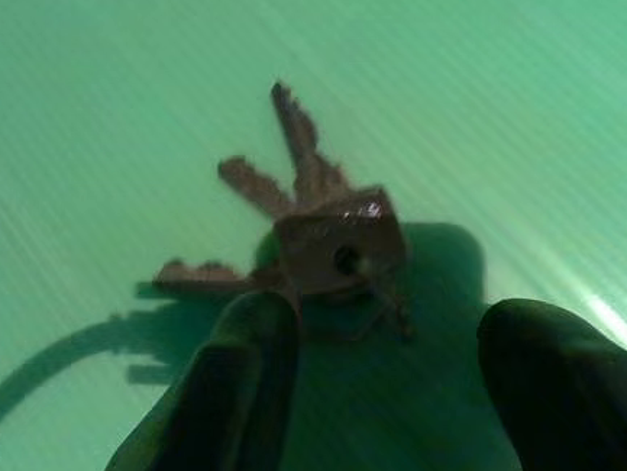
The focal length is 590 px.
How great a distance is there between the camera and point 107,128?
15.4 centimetres

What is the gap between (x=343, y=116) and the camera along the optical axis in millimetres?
143

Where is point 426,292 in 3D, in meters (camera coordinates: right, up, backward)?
(0.025, -0.013, -0.130)

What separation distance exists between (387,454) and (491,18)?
105mm

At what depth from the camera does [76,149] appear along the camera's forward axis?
15.5 centimetres

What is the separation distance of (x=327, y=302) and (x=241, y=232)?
2.8 cm

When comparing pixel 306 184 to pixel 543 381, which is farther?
pixel 306 184

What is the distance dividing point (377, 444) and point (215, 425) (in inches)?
2.45

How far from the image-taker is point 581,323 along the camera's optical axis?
0.088 metres

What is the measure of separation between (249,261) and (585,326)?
0.077 metres

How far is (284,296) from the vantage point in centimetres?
12.9

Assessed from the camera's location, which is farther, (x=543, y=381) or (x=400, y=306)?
(x=400, y=306)

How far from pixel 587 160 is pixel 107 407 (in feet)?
0.408

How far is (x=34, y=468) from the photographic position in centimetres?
13.8

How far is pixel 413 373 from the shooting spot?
12.5 cm

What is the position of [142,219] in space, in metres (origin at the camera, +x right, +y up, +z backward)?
(-0.041, 0.004, -0.146)

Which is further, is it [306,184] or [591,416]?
[306,184]

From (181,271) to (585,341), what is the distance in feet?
0.299

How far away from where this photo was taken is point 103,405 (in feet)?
0.451

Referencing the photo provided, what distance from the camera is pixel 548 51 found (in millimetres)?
139

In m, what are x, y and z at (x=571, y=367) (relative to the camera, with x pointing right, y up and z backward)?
(0.033, -0.017, -0.073)
